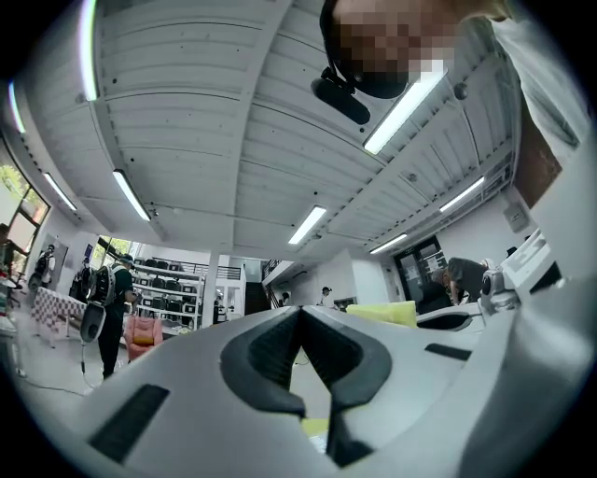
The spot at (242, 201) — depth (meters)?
Close to 2.275 m.

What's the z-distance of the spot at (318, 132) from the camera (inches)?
Close to 54.4 in.

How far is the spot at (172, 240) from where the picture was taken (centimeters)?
Roughly 292.3 cm.

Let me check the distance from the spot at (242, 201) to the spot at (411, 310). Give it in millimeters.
Roughly 2521 mm.

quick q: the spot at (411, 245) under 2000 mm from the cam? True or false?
False.

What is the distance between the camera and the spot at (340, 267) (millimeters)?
Close to 4216 mm.

